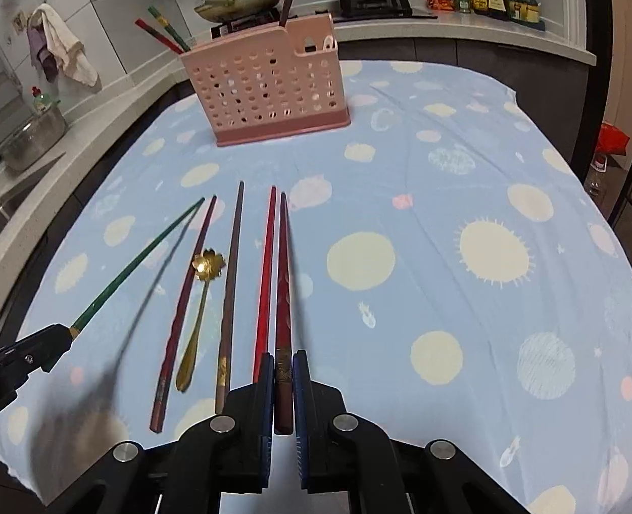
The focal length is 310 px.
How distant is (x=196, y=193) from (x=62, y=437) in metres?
0.288

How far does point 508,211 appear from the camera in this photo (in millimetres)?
239

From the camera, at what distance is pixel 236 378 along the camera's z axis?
18.5 centimetres

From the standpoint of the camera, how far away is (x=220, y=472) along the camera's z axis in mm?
57

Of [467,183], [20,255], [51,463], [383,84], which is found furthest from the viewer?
[383,84]

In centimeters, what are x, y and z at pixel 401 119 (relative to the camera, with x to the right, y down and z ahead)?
(11.1, -17.6, 36.3)

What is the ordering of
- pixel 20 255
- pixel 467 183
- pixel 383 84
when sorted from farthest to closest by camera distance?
pixel 383 84 → pixel 20 255 → pixel 467 183

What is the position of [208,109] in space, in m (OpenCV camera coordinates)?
(-0.134, -0.196, 0.360)

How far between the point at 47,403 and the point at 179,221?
231 mm

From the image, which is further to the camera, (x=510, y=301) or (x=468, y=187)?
(x=468, y=187)

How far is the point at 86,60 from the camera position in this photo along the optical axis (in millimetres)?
623

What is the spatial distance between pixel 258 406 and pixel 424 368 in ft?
0.403

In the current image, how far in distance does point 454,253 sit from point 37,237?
53.9 cm

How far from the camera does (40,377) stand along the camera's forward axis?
0.203 m

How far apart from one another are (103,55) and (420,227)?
100.2cm

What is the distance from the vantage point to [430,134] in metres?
0.331

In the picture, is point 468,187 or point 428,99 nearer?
point 468,187

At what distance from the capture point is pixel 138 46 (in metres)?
0.737

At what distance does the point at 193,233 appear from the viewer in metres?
0.287

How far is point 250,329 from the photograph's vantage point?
0.681 feet

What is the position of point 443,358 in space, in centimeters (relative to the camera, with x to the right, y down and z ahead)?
(7.9, 5.9, 17.1)

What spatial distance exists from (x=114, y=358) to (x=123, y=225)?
18.6 cm

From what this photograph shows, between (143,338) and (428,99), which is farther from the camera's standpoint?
(428,99)
